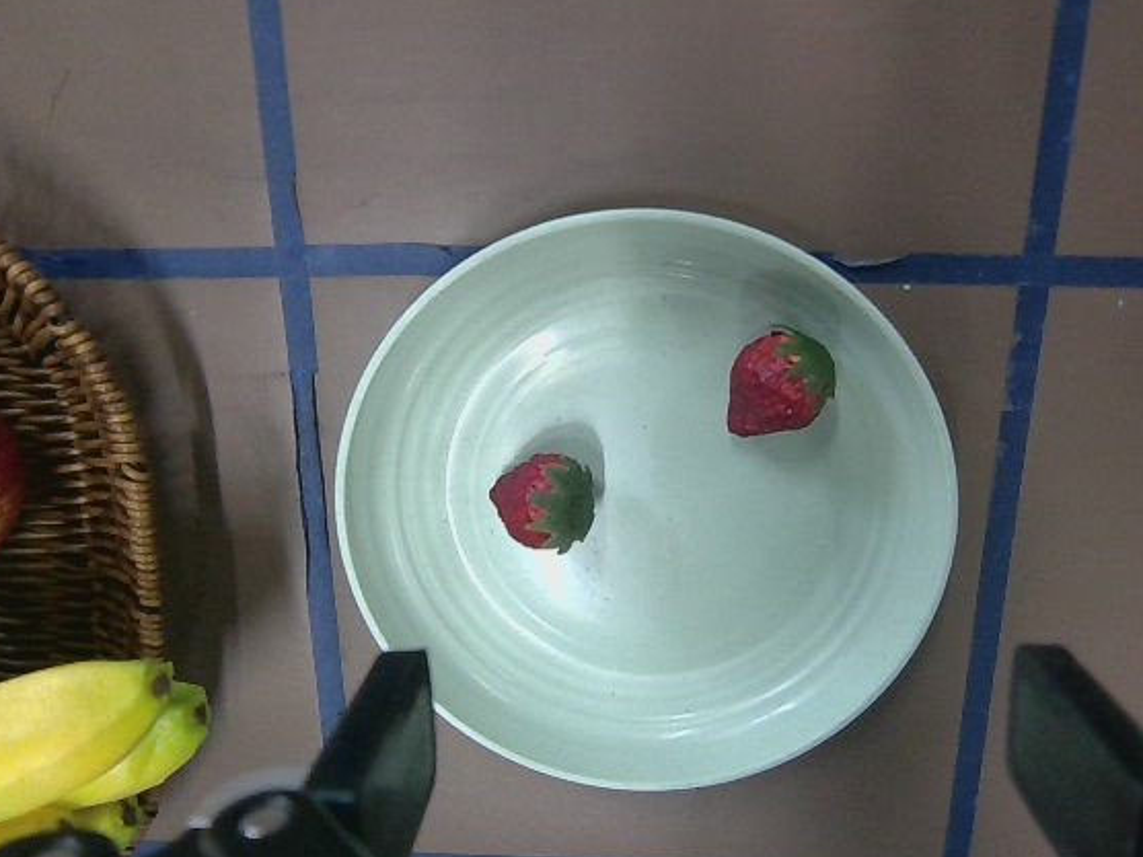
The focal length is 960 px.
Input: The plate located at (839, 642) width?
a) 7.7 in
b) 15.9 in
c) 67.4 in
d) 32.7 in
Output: a
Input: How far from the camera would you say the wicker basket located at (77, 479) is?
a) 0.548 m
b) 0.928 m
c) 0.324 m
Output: c
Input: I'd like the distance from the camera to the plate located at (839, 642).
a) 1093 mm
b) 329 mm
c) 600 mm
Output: b
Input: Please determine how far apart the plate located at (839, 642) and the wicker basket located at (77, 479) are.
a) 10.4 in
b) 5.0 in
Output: a
